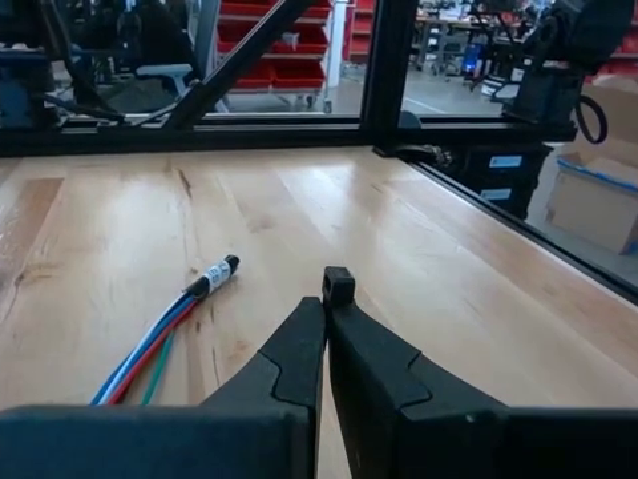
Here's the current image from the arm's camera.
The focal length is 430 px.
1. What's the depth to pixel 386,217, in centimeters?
Roughly 32.1 cm
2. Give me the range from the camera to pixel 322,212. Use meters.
Roughly 0.321 m
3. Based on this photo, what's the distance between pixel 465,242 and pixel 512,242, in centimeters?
Roughly 3.3 cm
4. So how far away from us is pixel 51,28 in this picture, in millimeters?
Roughly 344 mm
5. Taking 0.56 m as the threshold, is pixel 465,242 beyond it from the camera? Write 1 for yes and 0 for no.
0
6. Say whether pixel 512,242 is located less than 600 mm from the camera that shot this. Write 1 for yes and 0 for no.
1
